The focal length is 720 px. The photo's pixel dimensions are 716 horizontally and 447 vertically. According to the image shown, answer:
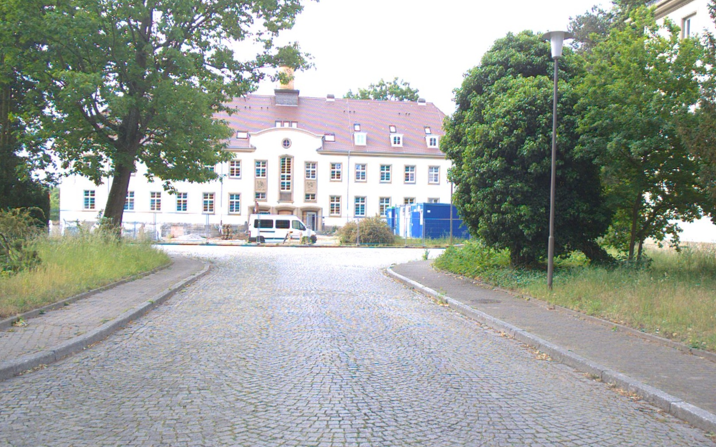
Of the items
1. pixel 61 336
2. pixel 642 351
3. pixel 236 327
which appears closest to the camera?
pixel 642 351

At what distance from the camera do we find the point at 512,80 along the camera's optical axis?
19.6 meters

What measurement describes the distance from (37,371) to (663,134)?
15491mm

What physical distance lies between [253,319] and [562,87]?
10.3m

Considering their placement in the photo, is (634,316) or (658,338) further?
(634,316)

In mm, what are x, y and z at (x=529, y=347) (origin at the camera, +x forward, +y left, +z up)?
(10179, -2455, -1698)

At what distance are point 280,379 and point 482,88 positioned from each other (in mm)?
14680

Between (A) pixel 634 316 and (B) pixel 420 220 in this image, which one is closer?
(A) pixel 634 316

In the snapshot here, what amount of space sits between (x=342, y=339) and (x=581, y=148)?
9.27 meters

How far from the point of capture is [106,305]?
539 inches

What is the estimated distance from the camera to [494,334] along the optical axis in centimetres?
1121

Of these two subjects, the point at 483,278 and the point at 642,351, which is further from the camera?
the point at 483,278

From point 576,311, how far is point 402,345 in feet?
16.2

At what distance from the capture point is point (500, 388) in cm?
700

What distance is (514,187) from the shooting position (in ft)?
58.7

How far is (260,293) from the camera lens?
1705 centimetres

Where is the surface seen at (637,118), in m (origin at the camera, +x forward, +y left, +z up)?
(16.18, -6.39, 2.28)

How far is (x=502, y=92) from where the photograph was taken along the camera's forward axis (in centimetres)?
1950

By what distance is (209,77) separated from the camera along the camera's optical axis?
30.1 metres

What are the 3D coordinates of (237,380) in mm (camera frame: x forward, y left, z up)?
(7372, 1236, -1533)

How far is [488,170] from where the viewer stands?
18.3 meters

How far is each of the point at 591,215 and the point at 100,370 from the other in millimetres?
14361

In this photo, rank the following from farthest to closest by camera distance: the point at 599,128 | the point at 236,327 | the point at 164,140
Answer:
the point at 164,140 > the point at 599,128 > the point at 236,327
